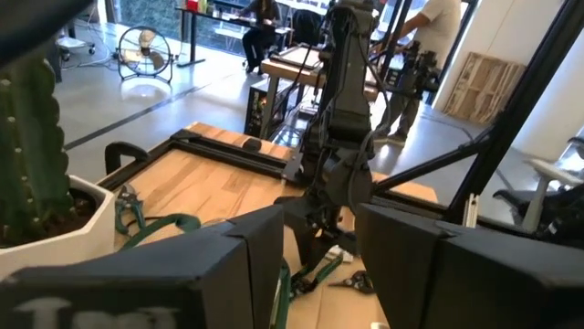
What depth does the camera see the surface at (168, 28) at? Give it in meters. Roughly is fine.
4.53 m

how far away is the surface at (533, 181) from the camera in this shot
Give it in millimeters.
3351 mm

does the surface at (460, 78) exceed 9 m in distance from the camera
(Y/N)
N

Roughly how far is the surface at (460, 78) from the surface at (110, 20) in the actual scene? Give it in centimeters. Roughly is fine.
555 cm

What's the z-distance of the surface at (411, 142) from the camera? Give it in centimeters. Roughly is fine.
360 cm

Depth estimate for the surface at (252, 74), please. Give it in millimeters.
4796 mm

